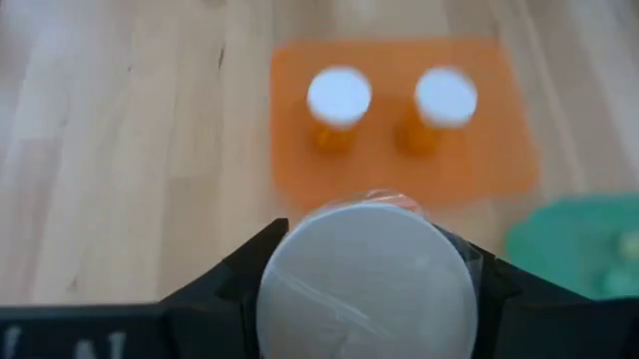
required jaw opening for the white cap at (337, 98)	4.5 centimeters
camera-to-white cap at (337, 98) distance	22.5 centimeters
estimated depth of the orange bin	28.6 centimeters
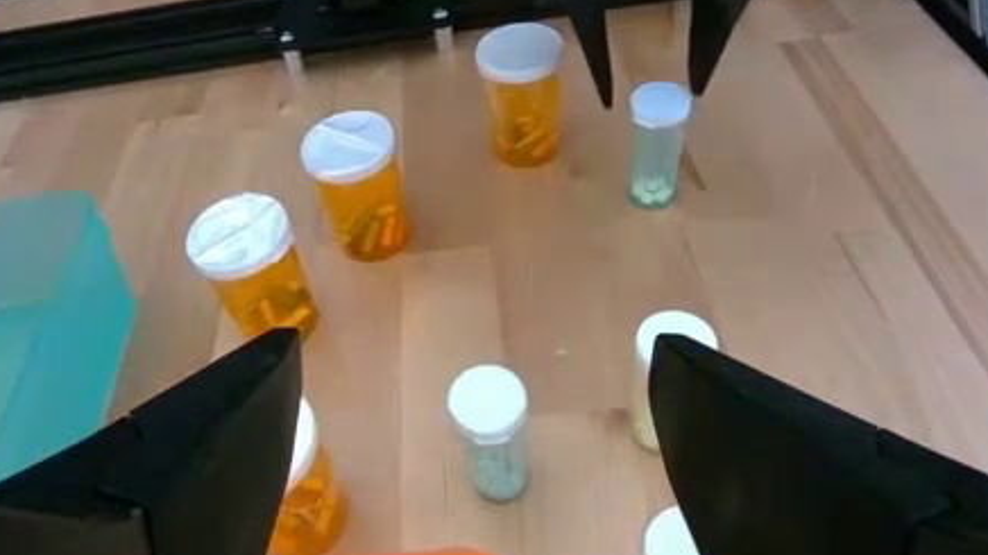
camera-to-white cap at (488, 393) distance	25.8 centimeters
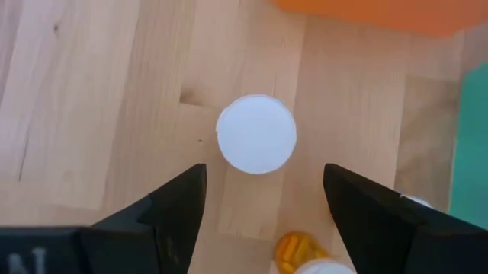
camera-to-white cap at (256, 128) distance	12.7 centimeters
